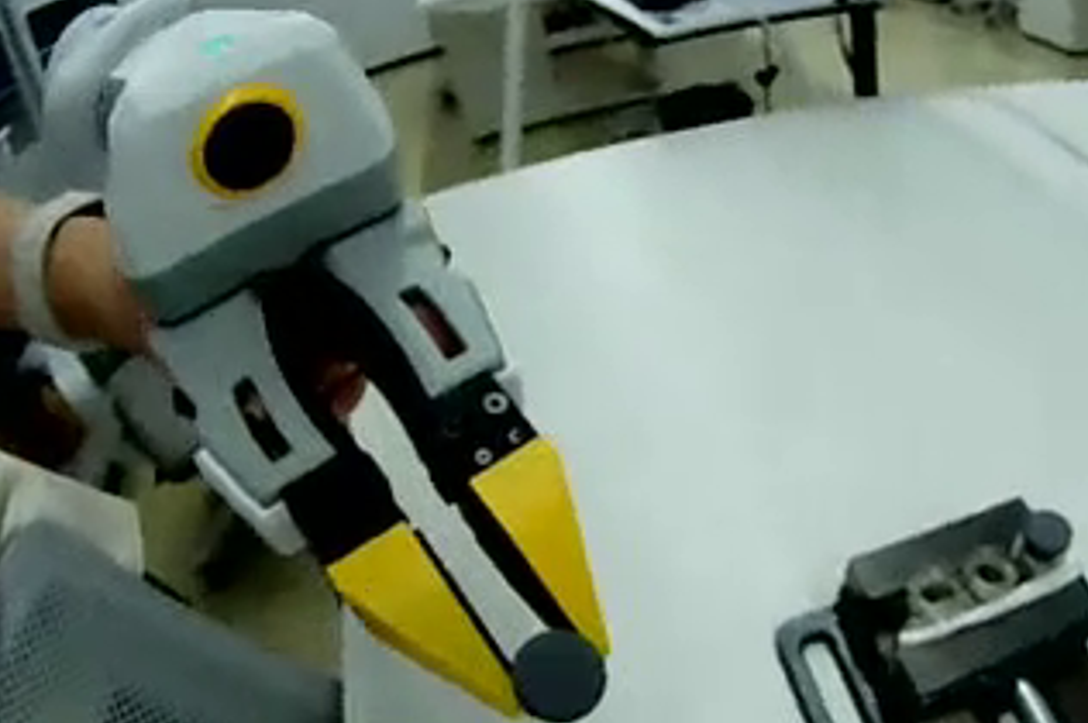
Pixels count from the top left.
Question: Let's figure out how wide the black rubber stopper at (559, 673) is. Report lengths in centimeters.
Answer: roughly 1.7 cm

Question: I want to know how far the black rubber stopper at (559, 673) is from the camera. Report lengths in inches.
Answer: roughly 5.3 in

